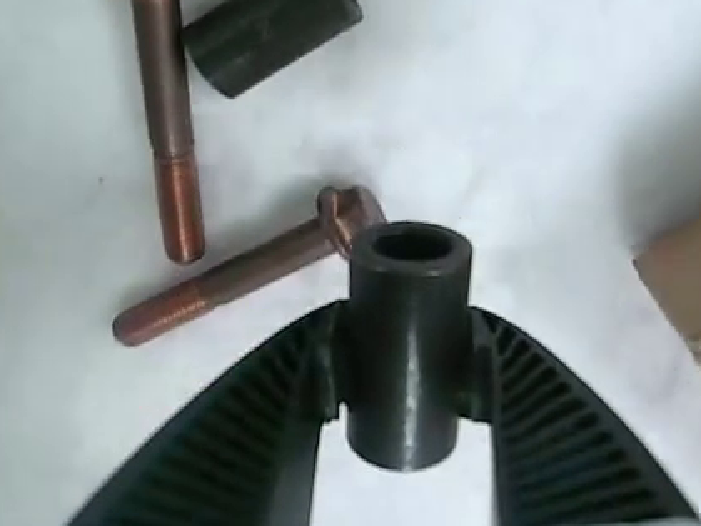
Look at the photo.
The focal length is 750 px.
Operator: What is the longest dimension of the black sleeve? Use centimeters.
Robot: 4.1 cm
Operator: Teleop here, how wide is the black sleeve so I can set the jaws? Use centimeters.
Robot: 2.4 cm
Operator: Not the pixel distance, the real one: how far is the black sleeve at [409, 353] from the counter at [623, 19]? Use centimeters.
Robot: 9.0 cm
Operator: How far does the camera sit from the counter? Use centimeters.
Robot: 16.1 cm
